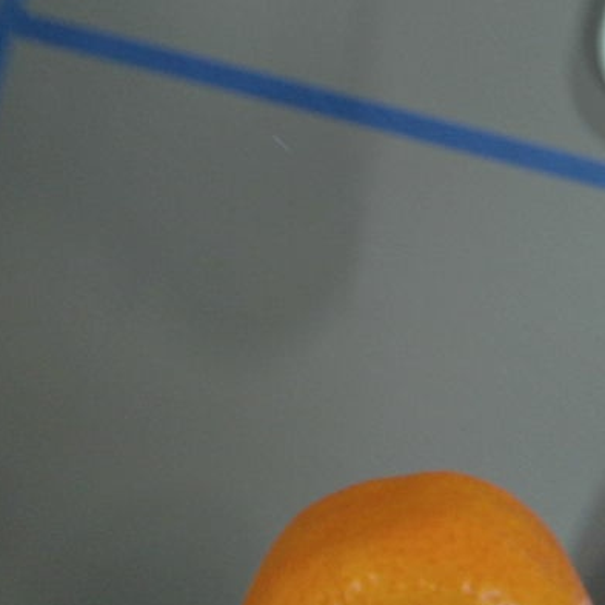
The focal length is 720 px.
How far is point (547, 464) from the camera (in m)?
0.268
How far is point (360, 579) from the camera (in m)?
0.123
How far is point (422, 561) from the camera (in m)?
0.124
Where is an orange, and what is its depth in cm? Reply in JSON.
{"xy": [417, 556], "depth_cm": 12.4}
